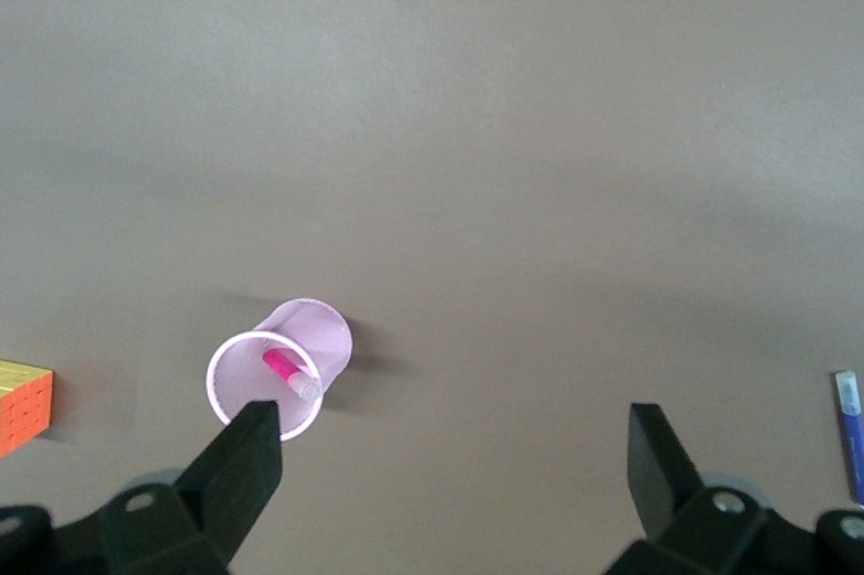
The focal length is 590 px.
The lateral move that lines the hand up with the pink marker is 12.9 centimetres to the left.
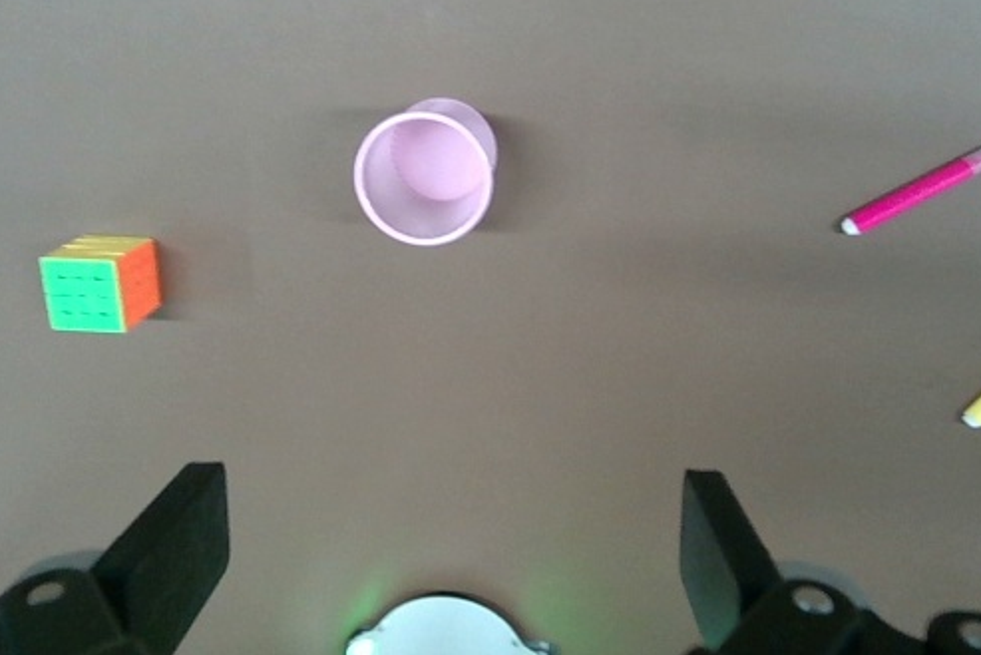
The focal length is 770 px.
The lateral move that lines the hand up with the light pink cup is 5.0 centimetres to the left.
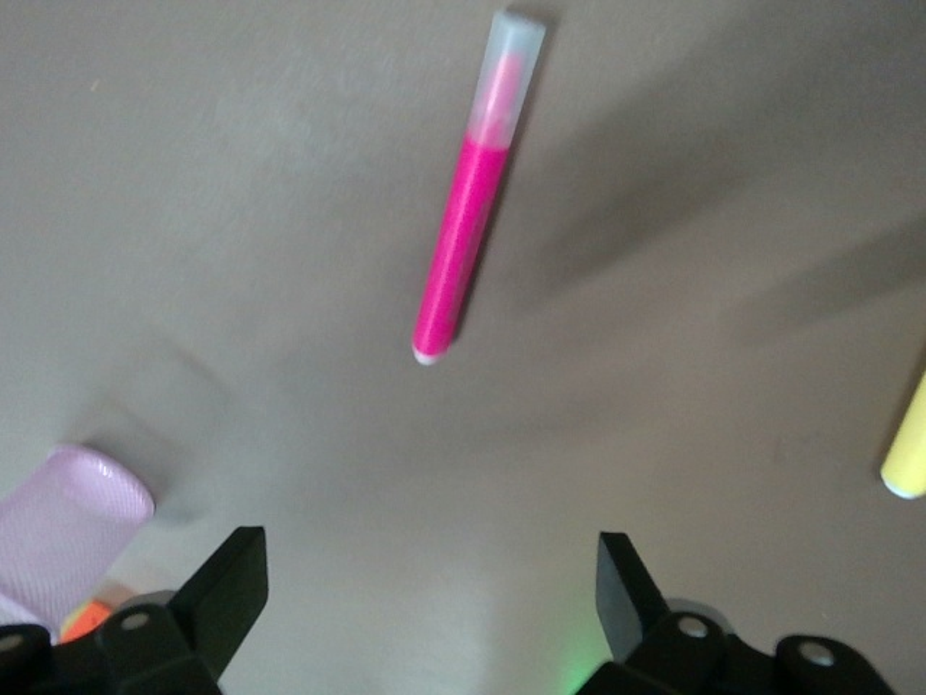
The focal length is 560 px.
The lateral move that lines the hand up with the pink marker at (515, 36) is 2.5 centimetres to the right.
